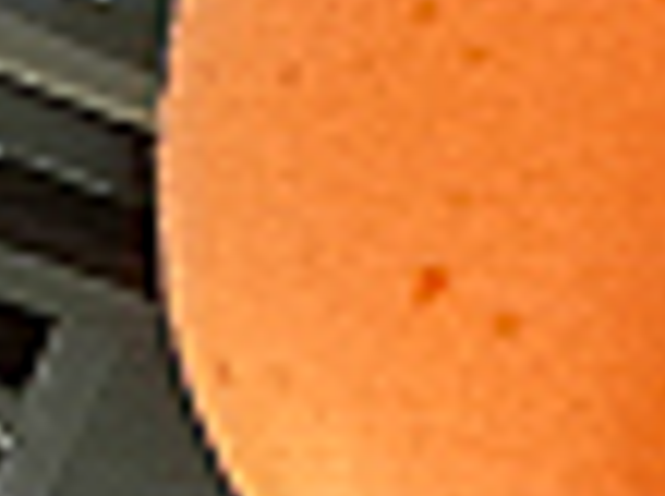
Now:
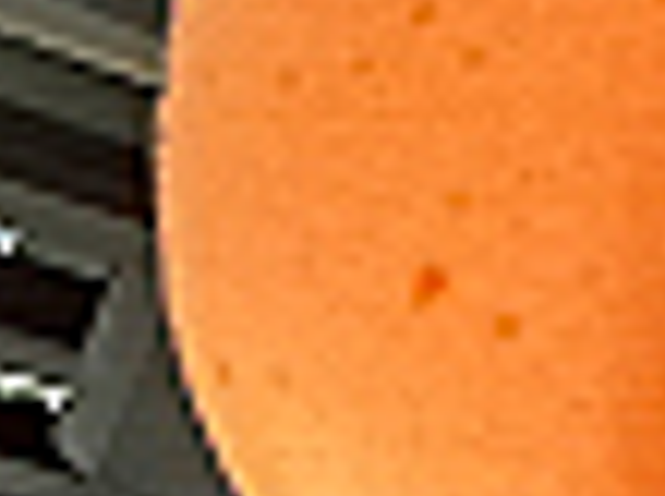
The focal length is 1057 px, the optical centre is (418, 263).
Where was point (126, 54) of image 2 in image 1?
[78, 76]
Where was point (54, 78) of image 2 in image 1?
[2, 101]
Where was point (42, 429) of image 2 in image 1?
out of view
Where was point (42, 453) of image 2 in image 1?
out of view
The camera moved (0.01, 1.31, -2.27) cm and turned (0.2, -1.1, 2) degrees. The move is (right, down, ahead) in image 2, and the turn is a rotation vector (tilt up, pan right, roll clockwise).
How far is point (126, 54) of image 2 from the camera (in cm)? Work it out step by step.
Match in image 1: (78, 76)
Lens distortion: small
With the camera's turn undone = (78, 76) rotated by (-0.2, 1.1, -2) degrees = (94, 92)
Disparity in y = 92 − 54 = 38 px
Pixels from centre = 92 − 263 = -171 px
Depth = (focal length × move down − pixels from centre × move ahead) ÷ disparity = (1057 × 1.31 − (-171) × (-2.27)) ÷ 38 = (1384.67 − 388.17) ÷ 38 = 996.5 ÷ 38 = 26.2 cm
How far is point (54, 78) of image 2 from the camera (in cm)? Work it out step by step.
Match in image 1: (2, 101)
Lens distortion: small
With the camera's turn undone = (2, 101) rotated by (-0.2, 1.1, -2) degrees = (20, 120)
Disparity in y = 120 − 78 = 42 px
Pixels from centre = 120 − 263 = -143 px
Depth = (focal length × move down − pixels from centre × move ahead) ÷ disparity = (1057 × 1.31 − (-143) × (-2.27)) ÷ 42 = (1384.67 − 324.61) ÷ 42 = 1060.06 ÷ 42 = 25.2 cm
